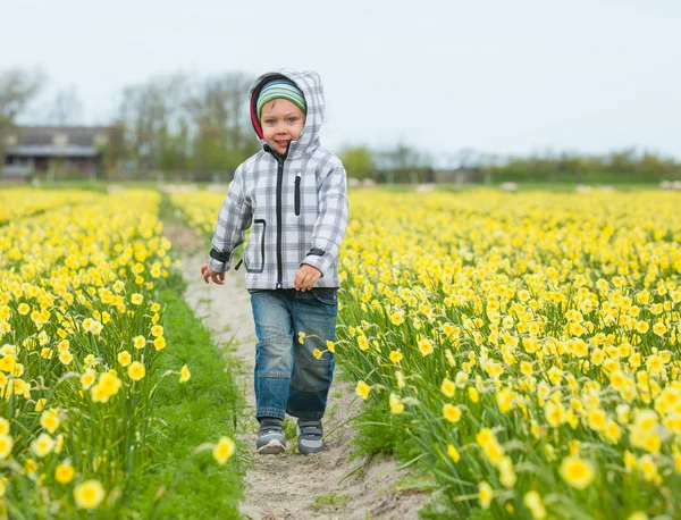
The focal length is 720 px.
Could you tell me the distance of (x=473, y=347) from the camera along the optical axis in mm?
3613

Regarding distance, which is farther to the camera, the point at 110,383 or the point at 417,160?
the point at 417,160

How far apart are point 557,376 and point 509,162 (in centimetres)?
5615

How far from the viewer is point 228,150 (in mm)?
60562

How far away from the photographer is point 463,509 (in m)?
2.55

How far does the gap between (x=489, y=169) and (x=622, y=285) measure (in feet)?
170

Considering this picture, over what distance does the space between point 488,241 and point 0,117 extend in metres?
55.5

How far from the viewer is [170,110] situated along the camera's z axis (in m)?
63.9

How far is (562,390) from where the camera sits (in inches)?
119

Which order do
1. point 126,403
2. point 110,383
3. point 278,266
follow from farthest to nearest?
point 278,266, point 126,403, point 110,383

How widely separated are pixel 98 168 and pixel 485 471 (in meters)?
75.1

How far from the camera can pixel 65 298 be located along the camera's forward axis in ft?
15.2

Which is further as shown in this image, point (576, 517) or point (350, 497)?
point (350, 497)

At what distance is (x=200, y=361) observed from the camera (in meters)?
4.93

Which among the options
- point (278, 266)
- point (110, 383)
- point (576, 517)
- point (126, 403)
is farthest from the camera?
point (278, 266)

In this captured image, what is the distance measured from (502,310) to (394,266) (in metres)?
1.66

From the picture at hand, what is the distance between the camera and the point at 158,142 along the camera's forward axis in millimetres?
64375

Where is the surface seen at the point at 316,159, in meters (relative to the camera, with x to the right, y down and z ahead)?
(-0.14, -0.56, 4.02)

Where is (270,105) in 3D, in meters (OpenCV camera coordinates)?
(-0.38, -0.85, 3.96)

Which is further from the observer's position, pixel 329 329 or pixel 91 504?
pixel 329 329

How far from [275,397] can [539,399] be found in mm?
1628

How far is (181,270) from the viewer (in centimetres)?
966

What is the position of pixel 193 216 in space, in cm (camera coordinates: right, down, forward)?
(-320, -95, 1567)
